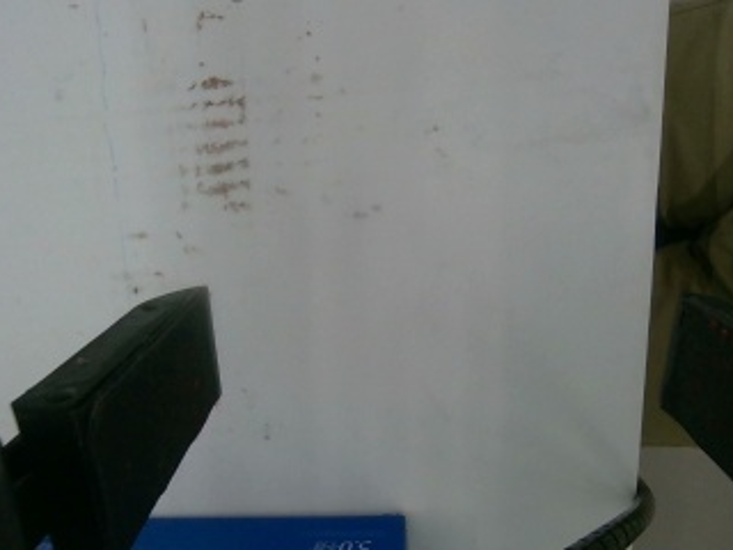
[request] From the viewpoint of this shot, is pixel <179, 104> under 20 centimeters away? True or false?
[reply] False.
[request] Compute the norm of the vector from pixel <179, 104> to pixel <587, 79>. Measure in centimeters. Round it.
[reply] 22
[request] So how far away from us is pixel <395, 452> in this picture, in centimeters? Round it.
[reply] 29
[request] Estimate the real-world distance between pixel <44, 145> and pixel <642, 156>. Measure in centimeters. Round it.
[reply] 33
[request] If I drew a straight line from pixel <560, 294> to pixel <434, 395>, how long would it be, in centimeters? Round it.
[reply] 9
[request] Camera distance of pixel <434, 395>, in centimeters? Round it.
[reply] 29
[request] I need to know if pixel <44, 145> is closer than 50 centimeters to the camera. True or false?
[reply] True.
